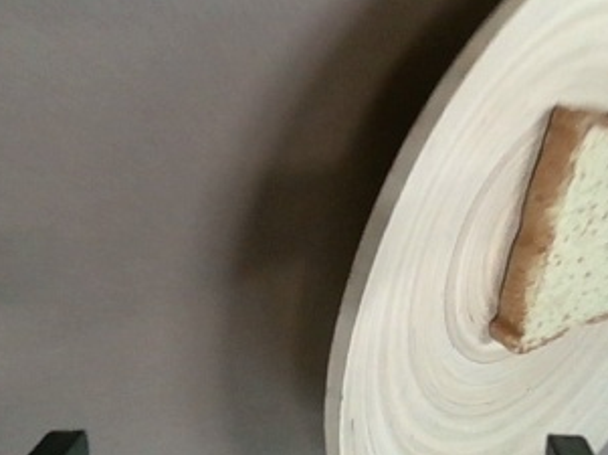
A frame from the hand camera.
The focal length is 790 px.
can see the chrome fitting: No
the plate at pixel x=524, y=437 depth estimate: 40.4 centimetres
